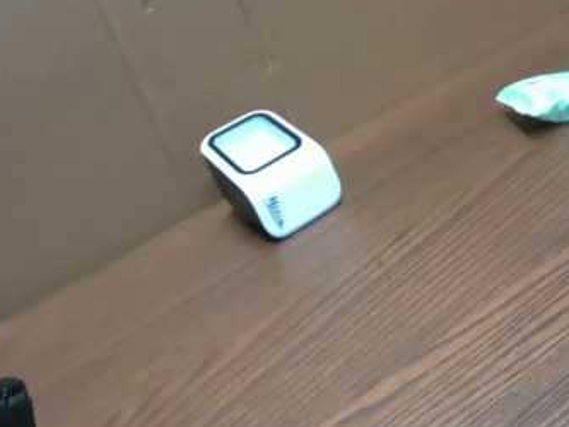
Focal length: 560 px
### What depth would a depth sensor at the camera report for the spot at (58, 419) in inches? Don't use digits.
Sixteen inches.

### What depth would a depth sensor at the camera report for the spot at (204, 164) in inches? Don't use digits.
Twenty-five inches.

### What depth would a depth sensor at the camera report for the spot at (380, 113) in inches? Don't use digits.
Twenty-eight inches.

### What depth would a depth sensor at the camera report for the spot at (340, 57) in inches? Don't use digits.
Twenty-seven inches.

### What depth would a depth sensor at the camera report for the spot at (412, 200) in inches? Don't use digits.
Twenty inches.

### What depth would a depth sensor at the camera report for the spot at (356, 190) in inches? Don't use digits.
Twenty-two inches.

### How far back from the lens is the spot at (81, 349) in inches? Don't use digits.
Nineteen inches.

